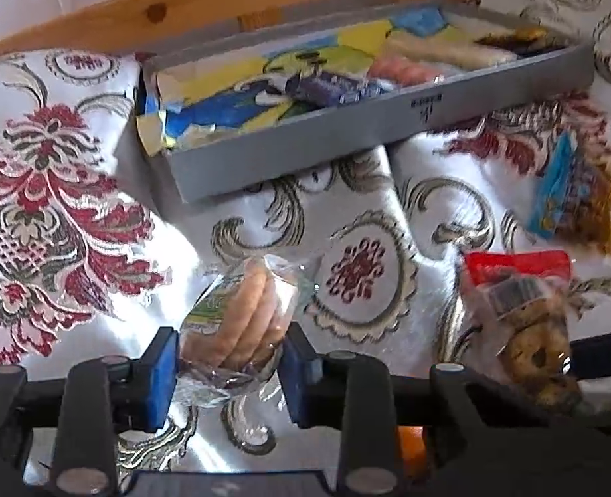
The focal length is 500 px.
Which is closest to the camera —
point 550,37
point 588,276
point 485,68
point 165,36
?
point 588,276

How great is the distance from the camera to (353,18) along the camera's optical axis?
0.512 meters

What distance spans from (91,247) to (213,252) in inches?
2.97

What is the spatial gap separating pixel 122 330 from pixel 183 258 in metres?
0.071

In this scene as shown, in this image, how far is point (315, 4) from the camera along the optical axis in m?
0.497

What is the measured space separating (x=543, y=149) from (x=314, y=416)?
26.3 cm

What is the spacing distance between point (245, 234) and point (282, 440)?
0.139m

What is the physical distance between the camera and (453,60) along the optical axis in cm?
35.3

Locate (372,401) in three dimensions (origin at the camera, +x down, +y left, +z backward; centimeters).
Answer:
(2.9, -1.3, -8.9)

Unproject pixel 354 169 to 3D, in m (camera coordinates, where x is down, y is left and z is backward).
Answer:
(-0.050, -0.032, -0.314)

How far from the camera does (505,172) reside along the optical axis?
0.950ft

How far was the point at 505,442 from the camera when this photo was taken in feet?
0.229

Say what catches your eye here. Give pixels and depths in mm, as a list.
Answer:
- grey tray [390,119]: 305 mm
- cookie bag [523,329]: 192 mm

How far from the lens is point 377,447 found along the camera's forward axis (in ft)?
0.239

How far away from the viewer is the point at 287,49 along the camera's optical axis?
496 millimetres

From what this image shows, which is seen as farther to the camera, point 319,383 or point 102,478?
point 319,383

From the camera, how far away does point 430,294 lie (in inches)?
8.86

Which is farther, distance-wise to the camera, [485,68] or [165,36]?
[165,36]
